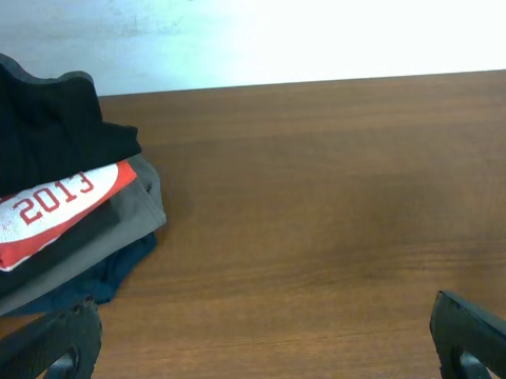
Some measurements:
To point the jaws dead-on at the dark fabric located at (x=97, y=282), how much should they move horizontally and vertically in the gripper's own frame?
left 7.9 in, down 7.8 in
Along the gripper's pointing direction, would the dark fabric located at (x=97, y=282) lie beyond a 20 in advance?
no
